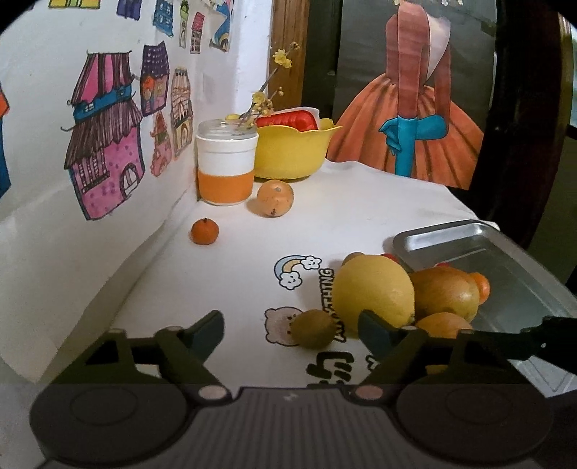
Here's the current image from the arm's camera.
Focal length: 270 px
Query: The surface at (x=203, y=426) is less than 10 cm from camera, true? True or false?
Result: True
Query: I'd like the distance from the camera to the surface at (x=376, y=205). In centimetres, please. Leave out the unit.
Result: 39.5
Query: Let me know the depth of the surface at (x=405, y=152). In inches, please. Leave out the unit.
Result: 31.0
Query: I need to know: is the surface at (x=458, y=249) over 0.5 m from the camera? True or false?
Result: False
